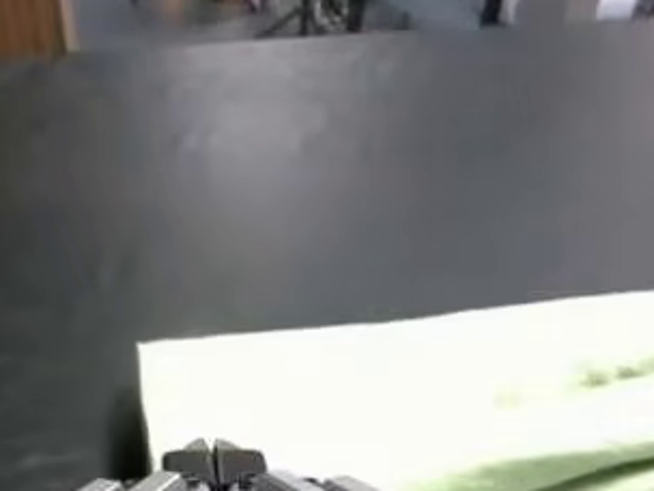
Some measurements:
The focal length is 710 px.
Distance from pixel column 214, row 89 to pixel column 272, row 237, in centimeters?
19.1
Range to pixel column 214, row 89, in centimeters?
52.9
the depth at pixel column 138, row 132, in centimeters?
46.7
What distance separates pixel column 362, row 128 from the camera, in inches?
19.6
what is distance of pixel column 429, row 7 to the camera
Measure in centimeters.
330.2
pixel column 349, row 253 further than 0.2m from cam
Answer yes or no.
Yes.
